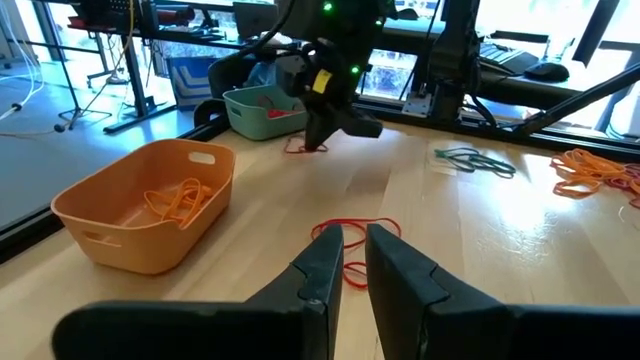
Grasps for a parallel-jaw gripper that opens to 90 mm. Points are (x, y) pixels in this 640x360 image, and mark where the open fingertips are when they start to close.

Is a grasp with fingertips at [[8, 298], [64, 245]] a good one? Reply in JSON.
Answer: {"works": false, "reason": "finger_hits_object"}

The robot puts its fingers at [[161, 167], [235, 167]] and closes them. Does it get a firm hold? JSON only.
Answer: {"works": false, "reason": "finger_hits_object"}

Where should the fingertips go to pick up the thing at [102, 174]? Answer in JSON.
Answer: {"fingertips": [[144, 223], [232, 220]]}

